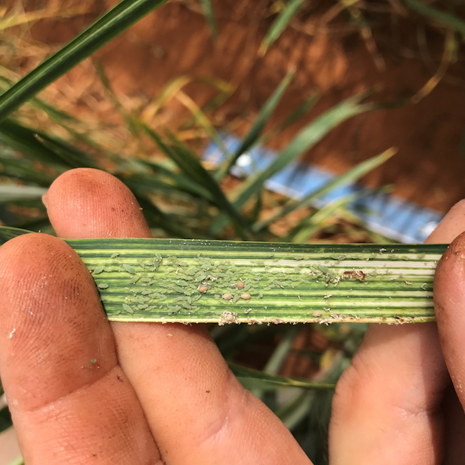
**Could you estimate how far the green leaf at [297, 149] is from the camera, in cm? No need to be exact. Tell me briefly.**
20 cm from the camera.

